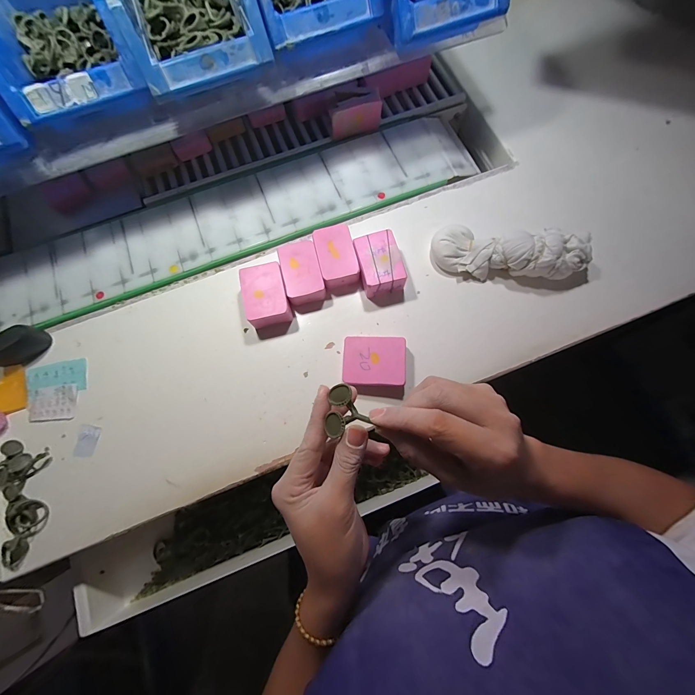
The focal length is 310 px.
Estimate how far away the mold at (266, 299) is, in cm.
37.1
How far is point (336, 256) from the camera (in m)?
0.373
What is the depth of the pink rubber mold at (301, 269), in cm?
38.0
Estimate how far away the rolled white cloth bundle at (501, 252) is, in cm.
37.6
